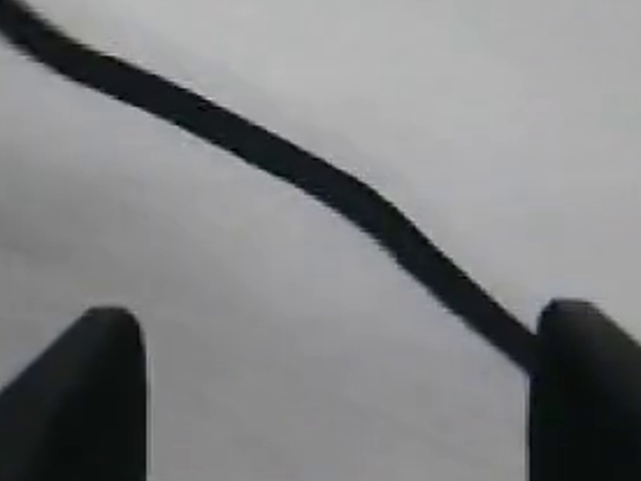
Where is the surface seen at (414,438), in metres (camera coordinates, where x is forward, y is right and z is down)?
(0.236, 0.019, 0.039)

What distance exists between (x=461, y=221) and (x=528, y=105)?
0.091 feet

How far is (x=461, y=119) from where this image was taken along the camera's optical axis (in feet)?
0.75

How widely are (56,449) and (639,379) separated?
0.05m

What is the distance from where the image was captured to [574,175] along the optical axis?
0.24m

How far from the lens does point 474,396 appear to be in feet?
0.78

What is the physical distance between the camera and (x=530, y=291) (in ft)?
0.79

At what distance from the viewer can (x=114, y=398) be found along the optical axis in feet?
0.34

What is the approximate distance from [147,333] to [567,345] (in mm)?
119

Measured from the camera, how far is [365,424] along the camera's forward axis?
232 mm

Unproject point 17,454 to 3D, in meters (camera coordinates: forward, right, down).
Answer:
(0.086, -0.022, 0.016)

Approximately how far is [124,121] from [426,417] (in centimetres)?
8.6

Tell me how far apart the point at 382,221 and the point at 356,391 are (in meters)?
0.03

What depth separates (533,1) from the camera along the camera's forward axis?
0.754 ft

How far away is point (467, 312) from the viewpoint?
23.5 centimetres

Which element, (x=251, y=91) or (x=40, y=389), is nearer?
(x=40, y=389)

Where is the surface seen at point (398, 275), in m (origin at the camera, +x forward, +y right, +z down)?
(0.229, 0.015, 0.007)

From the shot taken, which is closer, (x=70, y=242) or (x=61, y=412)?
(x=61, y=412)

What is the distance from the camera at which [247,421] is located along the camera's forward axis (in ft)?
0.73

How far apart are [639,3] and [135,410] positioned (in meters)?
0.16
